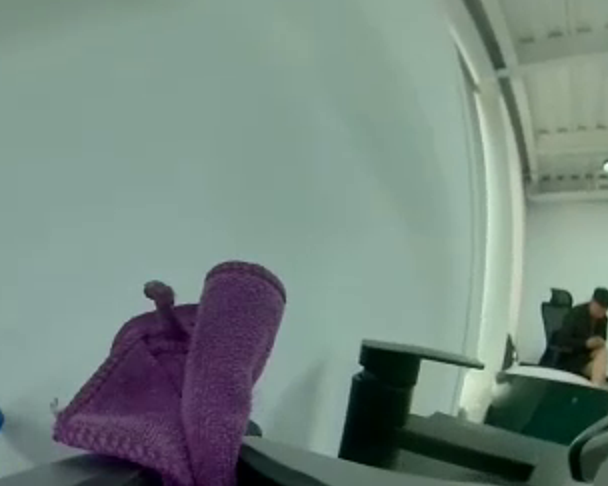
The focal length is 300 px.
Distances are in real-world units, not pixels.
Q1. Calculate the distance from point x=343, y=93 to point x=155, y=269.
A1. Roughly 268 millimeters.

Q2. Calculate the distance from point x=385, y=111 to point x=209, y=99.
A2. Roughly 274 millimeters.

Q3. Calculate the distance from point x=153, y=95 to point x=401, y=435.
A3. Roughly 290 millimeters.

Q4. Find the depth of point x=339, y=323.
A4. Roughly 292 millimeters.

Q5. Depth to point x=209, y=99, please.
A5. Roughly 188 millimeters.

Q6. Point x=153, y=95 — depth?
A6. Roughly 157 millimeters.

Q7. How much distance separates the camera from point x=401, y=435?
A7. Roughly 215 millimeters.

